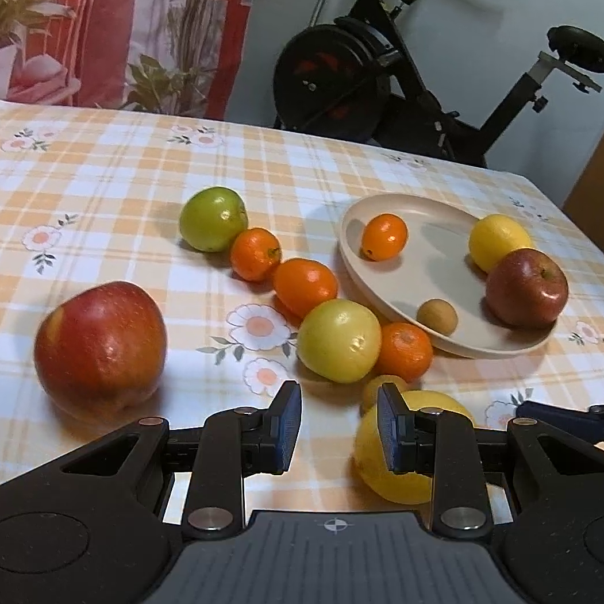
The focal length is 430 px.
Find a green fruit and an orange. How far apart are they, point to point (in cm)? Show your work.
Green fruit: pixel (212, 218), depth ≈ 27.2 cm
Orange: pixel (407, 353), depth ≈ 24.1 cm
Offset across the image ≈ 14.7 cm
Depth offset = 27.2 - 24.1 = 3.1 cm
Straight-line distance = √(offset across the image² + depth offset²) = √(14.7² + 3.1²) = 15.0 cm
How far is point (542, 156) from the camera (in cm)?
131.6
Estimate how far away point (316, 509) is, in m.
0.184
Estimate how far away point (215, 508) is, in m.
0.062
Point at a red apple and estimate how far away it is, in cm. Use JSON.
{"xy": [101, 346], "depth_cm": 15.7}
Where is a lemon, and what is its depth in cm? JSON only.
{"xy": [410, 488], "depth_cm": 17.8}
